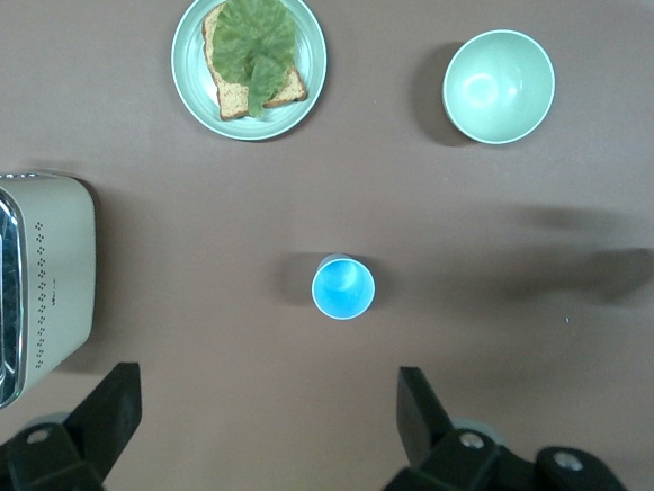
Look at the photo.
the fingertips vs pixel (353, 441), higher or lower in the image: Higher.
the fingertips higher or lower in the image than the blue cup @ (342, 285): Lower.
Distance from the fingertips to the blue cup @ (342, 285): 447 mm.
